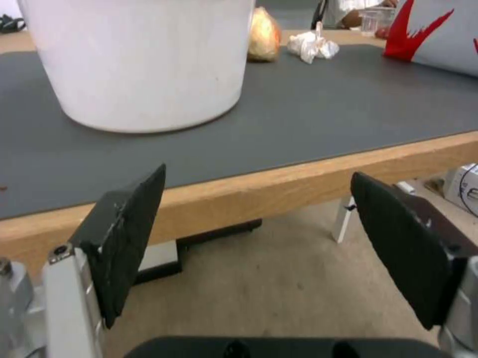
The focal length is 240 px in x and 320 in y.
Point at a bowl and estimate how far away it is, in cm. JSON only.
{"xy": [144, 60], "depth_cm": 17.2}
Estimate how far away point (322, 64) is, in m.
0.43
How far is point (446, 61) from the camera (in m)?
0.42
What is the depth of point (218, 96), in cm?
22.0
